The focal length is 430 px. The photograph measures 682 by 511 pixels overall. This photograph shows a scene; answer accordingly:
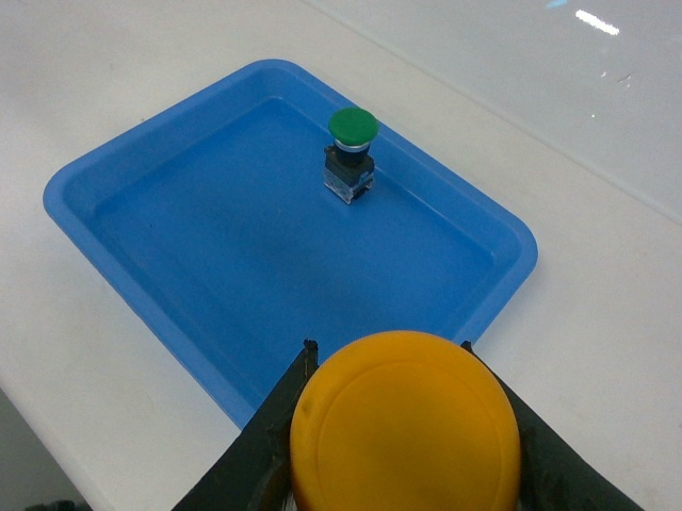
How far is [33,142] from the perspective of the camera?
0.389 meters

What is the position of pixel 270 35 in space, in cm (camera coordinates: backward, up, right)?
(-49.8, 26.9, -9.3)

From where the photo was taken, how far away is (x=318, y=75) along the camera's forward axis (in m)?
0.468

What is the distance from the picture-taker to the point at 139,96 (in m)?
0.430

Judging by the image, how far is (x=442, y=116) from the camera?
45.2 centimetres

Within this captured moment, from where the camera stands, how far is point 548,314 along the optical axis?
34.0 cm

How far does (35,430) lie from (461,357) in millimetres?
310

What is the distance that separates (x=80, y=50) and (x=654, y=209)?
24.40 inches

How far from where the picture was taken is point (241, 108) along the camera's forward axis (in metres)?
0.418

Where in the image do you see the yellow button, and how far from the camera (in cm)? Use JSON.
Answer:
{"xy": [405, 426], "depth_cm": 7.0}

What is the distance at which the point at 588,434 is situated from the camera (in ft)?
0.976

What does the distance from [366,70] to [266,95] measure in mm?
123

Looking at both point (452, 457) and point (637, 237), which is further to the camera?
point (637, 237)

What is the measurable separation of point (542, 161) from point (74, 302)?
0.439m

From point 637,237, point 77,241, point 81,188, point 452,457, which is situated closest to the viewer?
point 452,457

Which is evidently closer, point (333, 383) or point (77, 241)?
point (333, 383)

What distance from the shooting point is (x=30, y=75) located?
435 millimetres

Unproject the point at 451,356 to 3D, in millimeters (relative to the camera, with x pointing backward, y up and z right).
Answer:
(-75, -16, 18)

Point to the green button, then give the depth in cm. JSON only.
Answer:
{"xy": [352, 148], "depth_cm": 32.2}
